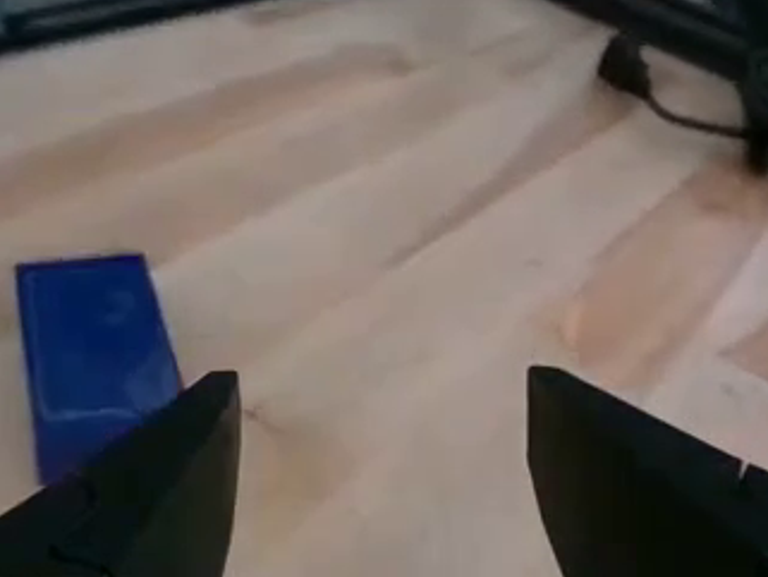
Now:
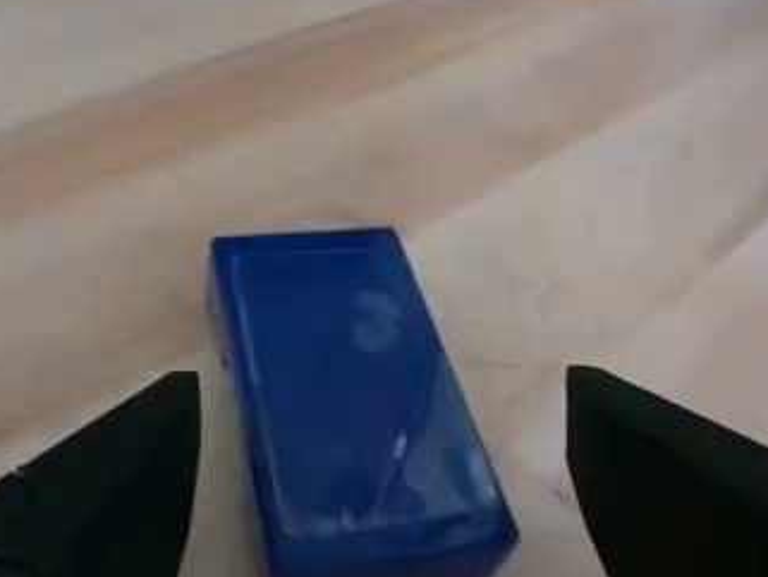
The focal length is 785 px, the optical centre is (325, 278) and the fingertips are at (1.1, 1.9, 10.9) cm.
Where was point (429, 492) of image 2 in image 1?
[136, 396]
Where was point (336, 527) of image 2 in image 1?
[76, 415]
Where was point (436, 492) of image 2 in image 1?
[141, 396]
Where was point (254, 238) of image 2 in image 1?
[45, 264]
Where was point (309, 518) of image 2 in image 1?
[60, 411]
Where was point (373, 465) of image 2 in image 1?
[106, 384]
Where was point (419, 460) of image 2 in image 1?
[134, 381]
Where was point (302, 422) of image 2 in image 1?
[63, 363]
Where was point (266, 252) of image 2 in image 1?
[51, 271]
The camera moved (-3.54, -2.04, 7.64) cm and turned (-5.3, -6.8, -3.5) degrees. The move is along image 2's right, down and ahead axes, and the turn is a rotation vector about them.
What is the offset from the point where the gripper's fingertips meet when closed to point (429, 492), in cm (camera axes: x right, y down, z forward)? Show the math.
In image 1: (136, 396)
Lens distortion: small
Corrected for the turn = (136, 396) rotated by (5.3, 6.8, 3.5) degrees = (229, 312)
Shift in x = 229 - 429 = -200 px
Pixels from centre = 229 - 325 = -96 px
Depth = (focal length * move right - pixels from centre * move ahead) / shift = (785 * (-3.54) - (-96) * 7.64) / (-200) = (-2778.9 - (-733.44)) / (-200) = -2045.46 / (-200) = 10.2 cm
Right of the camera = (x - centre x) * depth / focal length = (429 - 325) * 10.2 / 785 = 1.4 cm
Down from the camera = (y - centre y) * depth / focal length = (492 - 278) * 10.2 / 785 = 2.8 cm
Offset = (right, down, depth) - fingertips = (1.4, 2.8, 10.2) - (1.1, 1.9, 10.9) = (0.3, 0.9, -0.7) cm
Between the fingers? yes
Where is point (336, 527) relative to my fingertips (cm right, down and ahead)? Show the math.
In image 1: (76, 415)
Lens distortion: small
Corrected for the turn = (76, 415) rotated by (5.3, 6.8, 3.5) degrees = (172, 326)
Shift in y = 326 - 527 = -201 px
Pixels from centre = 326 - 278 = 48 px
Depth = (focal length * move down - pixels from centre * move ahead) / shift = (785 * (-2.04) - 48 * 7.64) / (-201) = (-1601.4 - 366.72) / (-201) = -1968.12 / (-201) = 9.8 cm
Right of the camera = (x - centre x) * depth / focal length = (336 - 325) * 9.8 / 785 = 0.1 cm
Down from the camera = (y - centre y) * depth / focal length = (527 - 278) * 9.8 / 785 = 3.1 cm
Offset = (right, down, depth) - fingertips = (0.1, 3.1, 9.8) - (1.1, 1.9, 10.9) = (-1.0, 1.2, -1.1) cm
Between the fingers? yes
